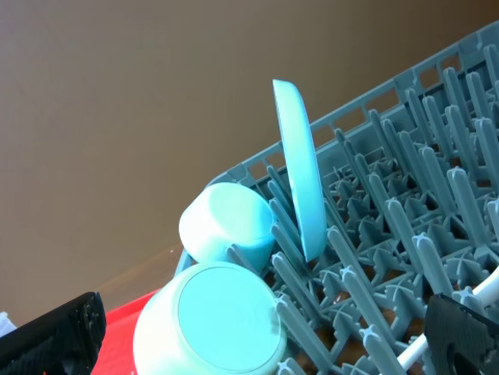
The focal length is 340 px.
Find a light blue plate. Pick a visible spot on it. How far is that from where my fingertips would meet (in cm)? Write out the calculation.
Where the fingertips would meet: pixel (264, 310), depth: about 9.5 cm
Light blue plate: pixel (292, 116), depth: about 28.2 cm
Forward = object depth - fingertip depth = 28.2 - 9.5 = 18.7 cm
Right of the fingertips: about 2.3 cm
Down from the fingertips: about -9.4 cm
Total distance = sqrt(forward^2 + right^2 + down^2) = sqrt(18.7^2 + 2.3^2 + (-9.4)^2) = 21.1 cm
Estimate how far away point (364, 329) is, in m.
0.28
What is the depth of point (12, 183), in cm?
62.9
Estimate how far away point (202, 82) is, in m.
0.57
